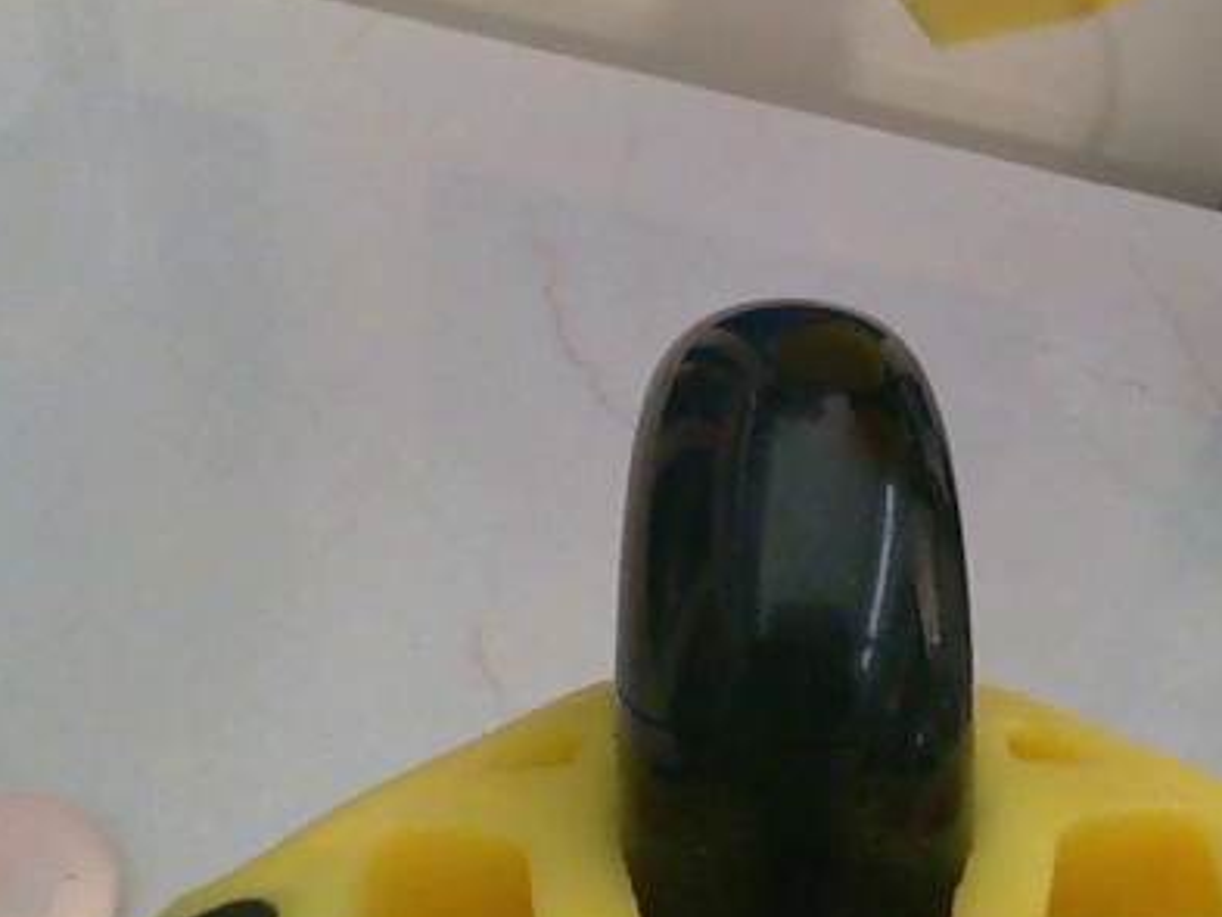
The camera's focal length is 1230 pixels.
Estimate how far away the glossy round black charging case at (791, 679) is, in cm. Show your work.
Real size ≈ 1.9 cm
Endpoints: (617, 679), (971, 679)
Size in pixels = 971 - 617 = 354 px
Depth = focal length × real size / size in pixels = 1230 × 1.9 / 354 = 6.6 cm
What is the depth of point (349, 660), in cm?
32.0
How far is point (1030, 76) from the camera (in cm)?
70.3
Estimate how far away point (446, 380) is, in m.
0.426
